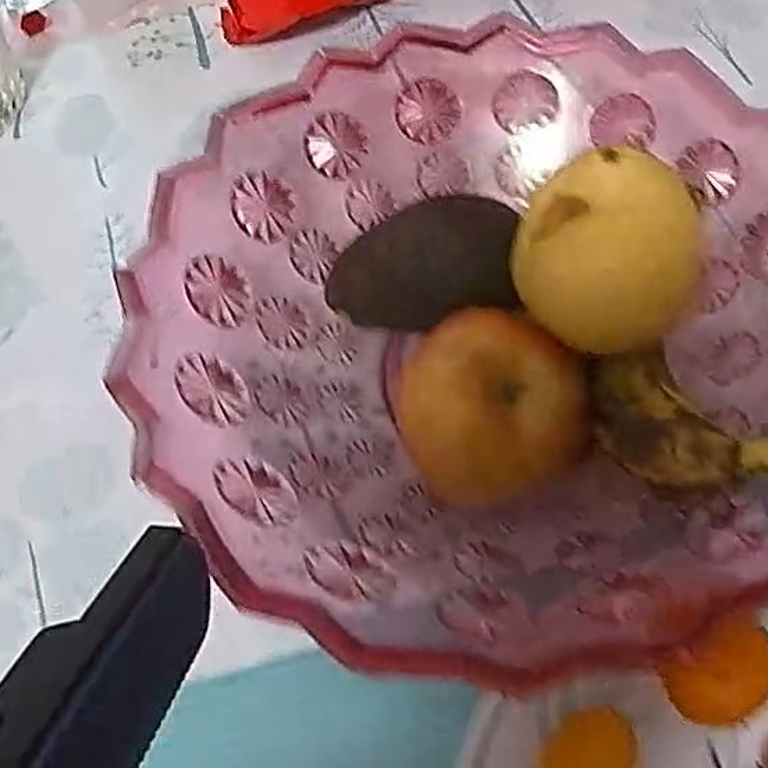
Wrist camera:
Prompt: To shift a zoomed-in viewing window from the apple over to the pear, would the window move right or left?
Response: right

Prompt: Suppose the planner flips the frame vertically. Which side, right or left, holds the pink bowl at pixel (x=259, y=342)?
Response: left

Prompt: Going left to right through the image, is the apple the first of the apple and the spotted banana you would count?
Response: yes

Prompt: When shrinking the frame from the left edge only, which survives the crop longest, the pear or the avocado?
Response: the pear

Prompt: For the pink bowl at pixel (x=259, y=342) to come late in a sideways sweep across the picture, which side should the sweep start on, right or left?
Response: right

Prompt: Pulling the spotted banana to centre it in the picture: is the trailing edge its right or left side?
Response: right

